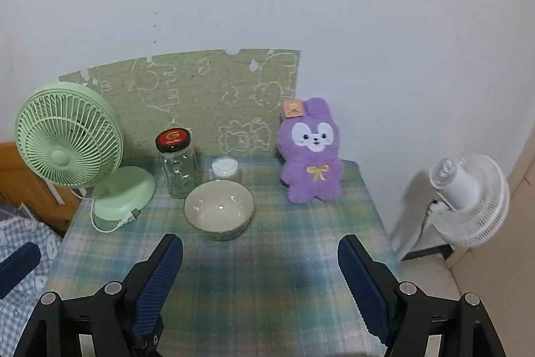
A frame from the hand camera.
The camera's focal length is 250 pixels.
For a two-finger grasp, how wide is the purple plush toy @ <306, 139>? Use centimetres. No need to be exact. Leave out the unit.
12
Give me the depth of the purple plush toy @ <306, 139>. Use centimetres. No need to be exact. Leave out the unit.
49
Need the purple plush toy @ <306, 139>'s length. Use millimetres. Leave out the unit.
203
